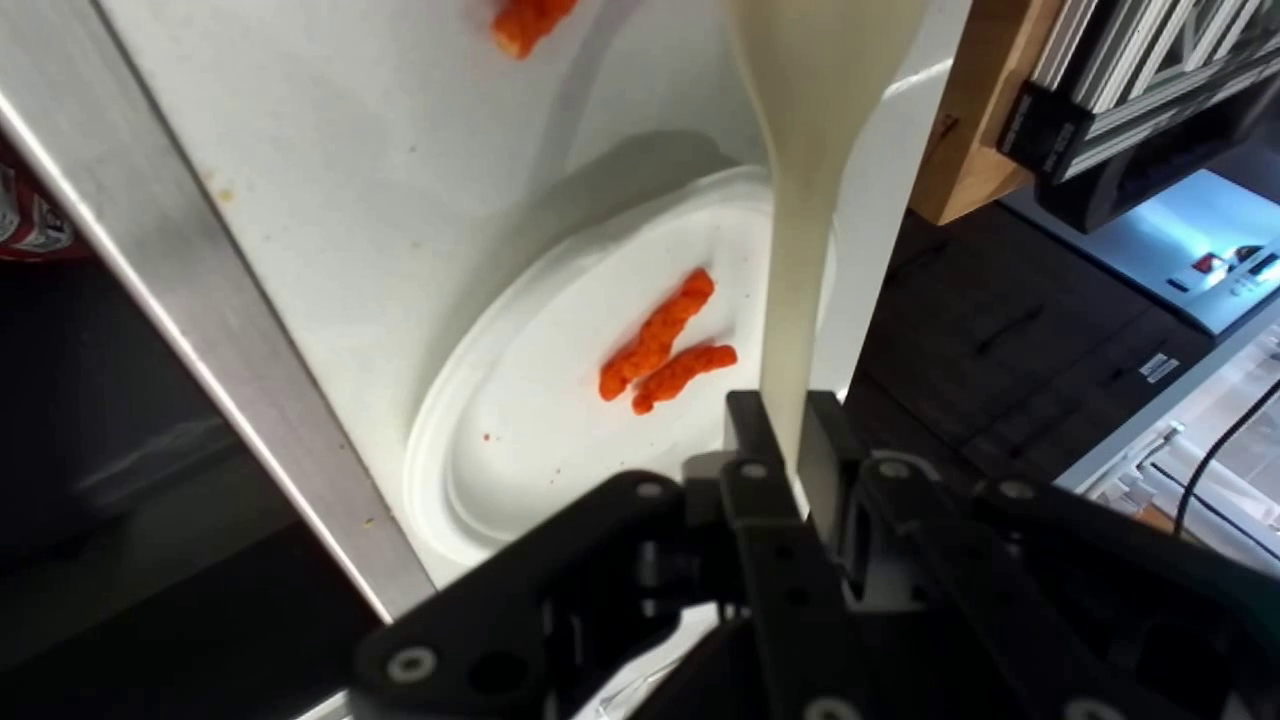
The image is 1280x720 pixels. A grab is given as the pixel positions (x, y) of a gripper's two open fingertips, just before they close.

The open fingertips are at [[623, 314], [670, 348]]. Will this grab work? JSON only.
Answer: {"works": true}

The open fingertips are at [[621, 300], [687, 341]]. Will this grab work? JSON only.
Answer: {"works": true}

